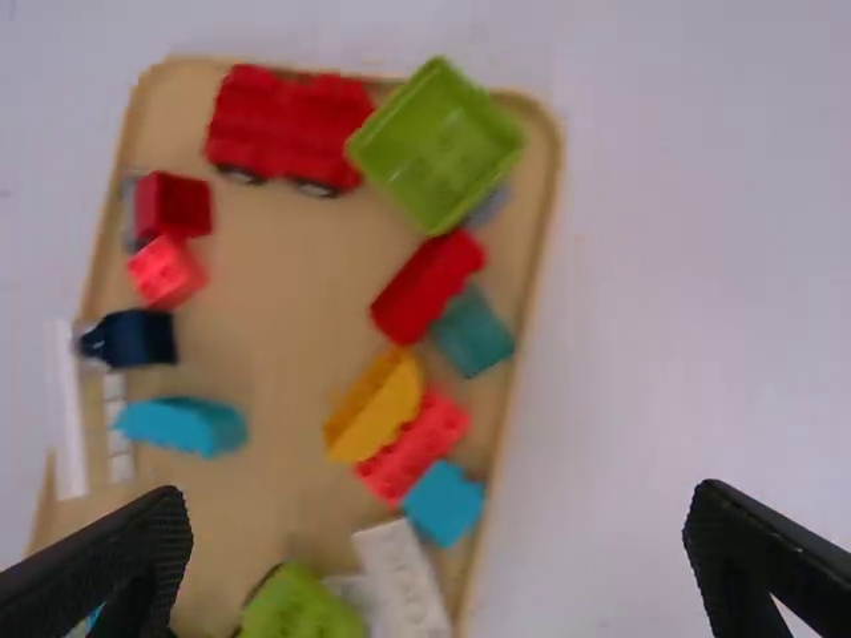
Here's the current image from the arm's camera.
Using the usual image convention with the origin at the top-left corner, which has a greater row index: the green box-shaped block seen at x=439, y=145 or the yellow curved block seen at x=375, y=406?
The yellow curved block.
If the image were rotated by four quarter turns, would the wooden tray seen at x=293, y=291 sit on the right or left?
Left.
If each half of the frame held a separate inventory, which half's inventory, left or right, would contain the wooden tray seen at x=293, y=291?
Left.
